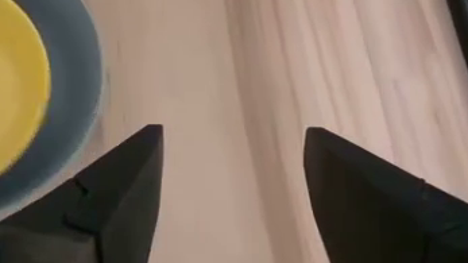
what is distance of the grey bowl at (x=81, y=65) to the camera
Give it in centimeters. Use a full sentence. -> The photo places the grey bowl at (x=81, y=65) at a depth of 26.2 cm.
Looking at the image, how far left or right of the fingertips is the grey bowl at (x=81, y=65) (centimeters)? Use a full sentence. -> Lining my fingers up with the grey bowl at (x=81, y=65) takes a sideways move of 8.3 cm left.
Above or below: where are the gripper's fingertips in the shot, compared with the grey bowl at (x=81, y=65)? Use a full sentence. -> The gripper's fingertips appear below the grey bowl at (x=81, y=65) in the shot.
